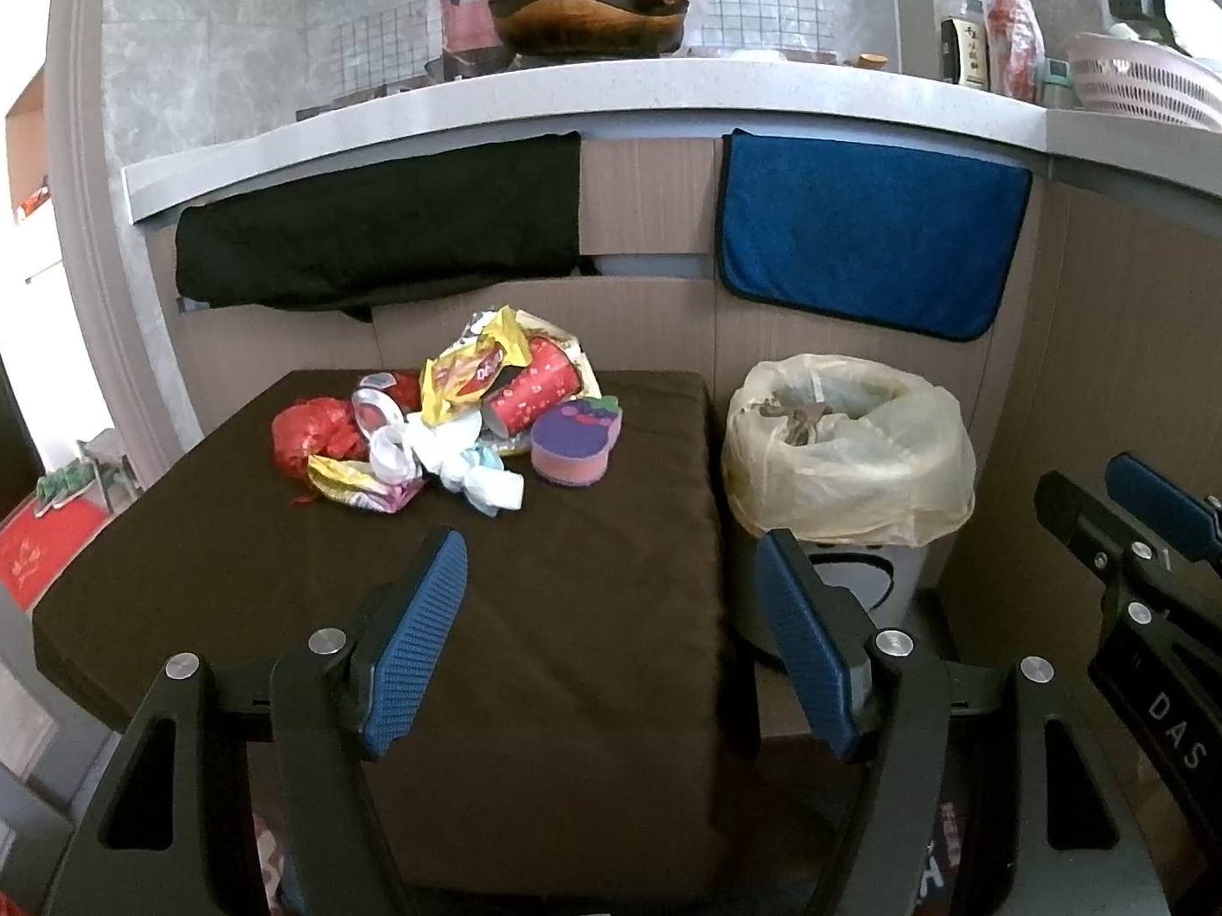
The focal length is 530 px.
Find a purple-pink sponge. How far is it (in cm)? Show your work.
Location: (575, 445)
Edge pixels: (529, 441), (616, 441)
Size in the image = 616 - 529 = 87 px
True size ≈ 7.1 cm
Depth = focal length · true size / size in the image = 530 · 7.1 / 87 = 43.3 cm
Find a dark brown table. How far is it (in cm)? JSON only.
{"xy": [571, 645], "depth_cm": 29.0}
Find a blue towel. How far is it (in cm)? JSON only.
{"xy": [866, 233], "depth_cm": 50.8}
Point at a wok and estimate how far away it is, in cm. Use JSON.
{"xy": [590, 21], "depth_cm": 59.1}
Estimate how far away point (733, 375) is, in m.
0.617
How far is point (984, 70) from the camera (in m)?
0.590
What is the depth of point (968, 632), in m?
0.604
